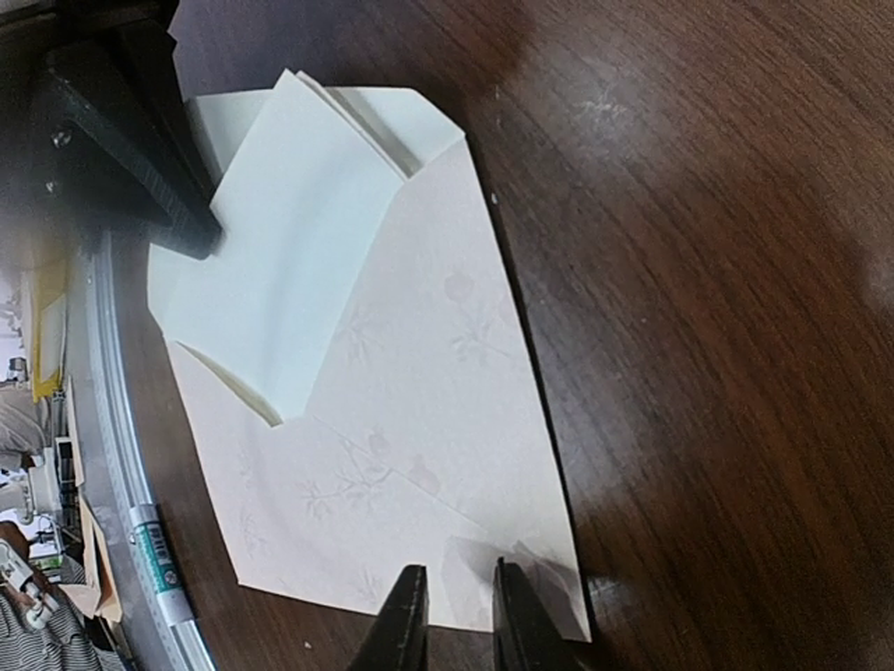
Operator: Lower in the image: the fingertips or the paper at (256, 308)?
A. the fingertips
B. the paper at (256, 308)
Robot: A.
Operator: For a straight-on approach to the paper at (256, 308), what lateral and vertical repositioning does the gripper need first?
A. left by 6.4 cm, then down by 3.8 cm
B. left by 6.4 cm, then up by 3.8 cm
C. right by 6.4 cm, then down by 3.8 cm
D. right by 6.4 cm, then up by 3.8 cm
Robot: B.
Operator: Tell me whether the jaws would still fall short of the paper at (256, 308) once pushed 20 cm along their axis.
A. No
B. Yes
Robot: A.
